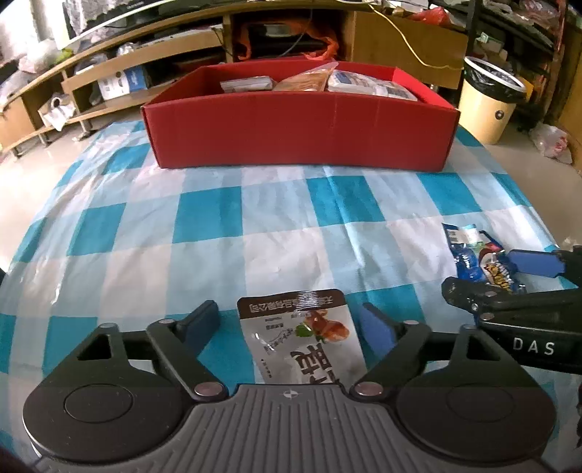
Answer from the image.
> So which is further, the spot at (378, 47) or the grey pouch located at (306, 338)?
the spot at (378, 47)
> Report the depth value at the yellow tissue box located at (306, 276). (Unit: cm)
not visible
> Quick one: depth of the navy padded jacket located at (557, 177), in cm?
not found
